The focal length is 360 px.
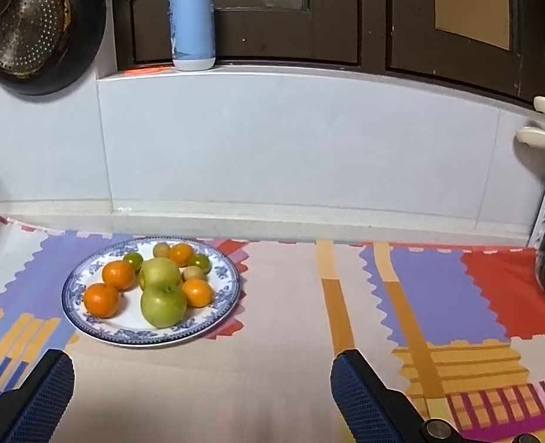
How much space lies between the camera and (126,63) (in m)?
0.48

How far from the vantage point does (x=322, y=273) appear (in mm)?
476

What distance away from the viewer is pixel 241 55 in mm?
489

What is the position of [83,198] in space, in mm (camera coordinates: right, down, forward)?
(-291, -40, 511)

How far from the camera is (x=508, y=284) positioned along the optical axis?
0.47 m

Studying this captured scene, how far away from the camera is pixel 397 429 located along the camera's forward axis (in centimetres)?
7.3

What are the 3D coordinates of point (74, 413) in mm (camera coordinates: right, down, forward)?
(-167, 168, 249)

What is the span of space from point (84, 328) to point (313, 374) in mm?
238

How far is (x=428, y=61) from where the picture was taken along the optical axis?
0.49m

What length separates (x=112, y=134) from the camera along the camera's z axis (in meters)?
0.47

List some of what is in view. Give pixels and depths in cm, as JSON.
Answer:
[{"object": "blue-and-white plate", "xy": [131, 334], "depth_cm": 33.6}]

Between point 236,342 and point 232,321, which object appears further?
point 232,321

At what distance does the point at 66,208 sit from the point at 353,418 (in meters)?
0.55

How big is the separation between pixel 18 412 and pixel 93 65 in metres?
0.48

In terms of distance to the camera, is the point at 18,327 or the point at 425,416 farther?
the point at 18,327

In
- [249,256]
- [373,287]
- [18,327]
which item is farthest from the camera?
[249,256]

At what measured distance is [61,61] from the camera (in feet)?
1.25

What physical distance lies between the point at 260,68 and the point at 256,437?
43.9 cm
